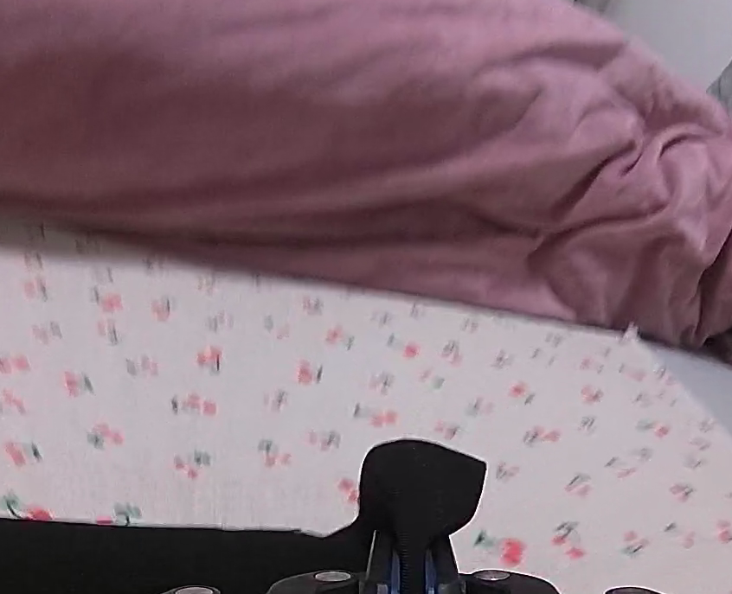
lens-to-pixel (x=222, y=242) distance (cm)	35
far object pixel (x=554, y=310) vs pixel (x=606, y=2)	pixel (x=606, y=2)
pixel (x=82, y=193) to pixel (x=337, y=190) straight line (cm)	14
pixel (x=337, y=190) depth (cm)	35
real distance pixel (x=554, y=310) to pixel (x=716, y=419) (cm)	13
